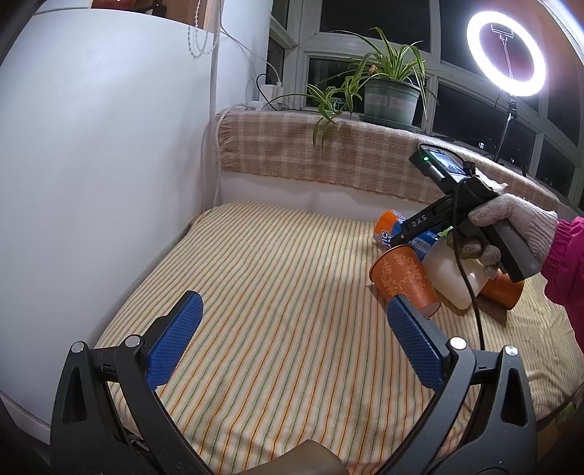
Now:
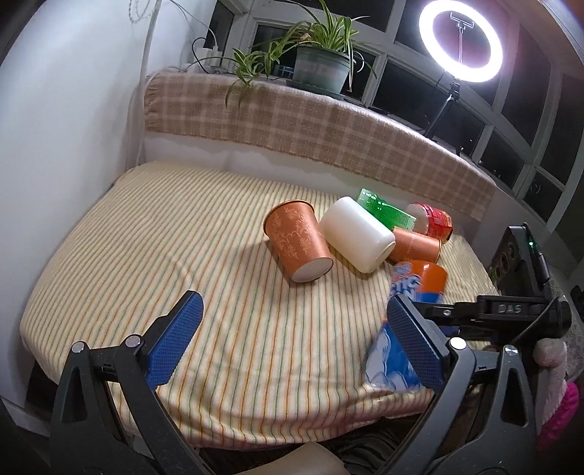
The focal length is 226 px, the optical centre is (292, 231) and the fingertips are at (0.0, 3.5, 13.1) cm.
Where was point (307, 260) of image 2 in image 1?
[421, 306]
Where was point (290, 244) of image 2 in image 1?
[403, 291]
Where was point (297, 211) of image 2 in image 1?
[406, 256]
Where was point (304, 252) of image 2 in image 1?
[418, 298]
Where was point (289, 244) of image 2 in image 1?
[402, 291]
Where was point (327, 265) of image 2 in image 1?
[434, 308]
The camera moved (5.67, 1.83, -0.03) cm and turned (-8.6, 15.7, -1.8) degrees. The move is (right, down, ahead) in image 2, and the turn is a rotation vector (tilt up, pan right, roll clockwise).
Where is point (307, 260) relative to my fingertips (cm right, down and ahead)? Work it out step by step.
In image 1: (421, 306)
Lens distortion: too large to triangulate
Estimated depth ≈ 23.5 cm
Right of the camera = (x - centre x) × depth / focal length = (307 - 292) × 23.5 / 226 = 1.6 cm
Down from the camera = (y - centre y) × depth / focal length = (260 - 231) × 23.5 / 226 = 3.0 cm
Offset = (right, down, depth) - fingertips = (1.6, 3.0, 23.5) - (0.0, 3.5, 13.1) = (1.6, -0.5, 10.4) cm
Is that point where the fingertips would close? no
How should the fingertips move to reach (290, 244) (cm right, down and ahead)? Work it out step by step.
In image 1: (403, 291)
Lens distortion: too large to triangulate
Estimated depth ≈ 24.9 cm
Right of the camera = (x - centre x) × depth / focal length = (290 - 292) × 24.9 / 226 = -0.2 cm
Down from the camera = (y - centre y) × depth / focal length = (244 - 231) × 24.9 / 226 = 1.4 cm
Offset = (right, down, depth) - fingertips = (-0.2, 1.4, 24.9) - (0.0, 3.5, 13.1) = (-0.2, -2.1, 11.8) cm
Is that point where the fingertips would close? no
